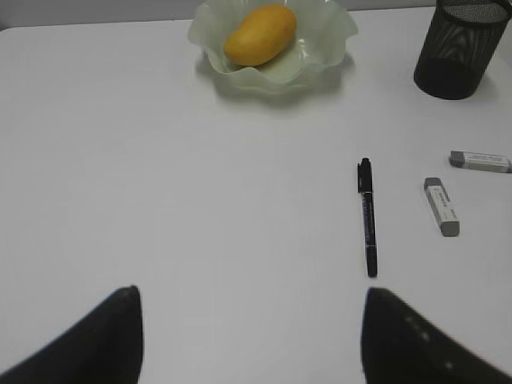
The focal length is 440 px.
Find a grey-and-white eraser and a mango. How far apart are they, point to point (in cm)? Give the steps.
Grey-and-white eraser: pixel (437, 197), depth: about 44.0 cm
Mango: pixel (265, 32), depth: about 55.8 cm
Offset across the image: about 26.5 cm
Depth offset = 55.8 - 44.0 = 11.8 cm
Total distance = sqrt(offset across the image^2 + depth offset^2) = sqrt(26.5^2 + 11.8^2) = 29.0 cm
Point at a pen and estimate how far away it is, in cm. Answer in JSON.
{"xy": [363, 169], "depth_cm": 46.7}
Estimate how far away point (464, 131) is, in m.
0.515
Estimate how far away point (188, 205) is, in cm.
44.7
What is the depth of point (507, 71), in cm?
58.8
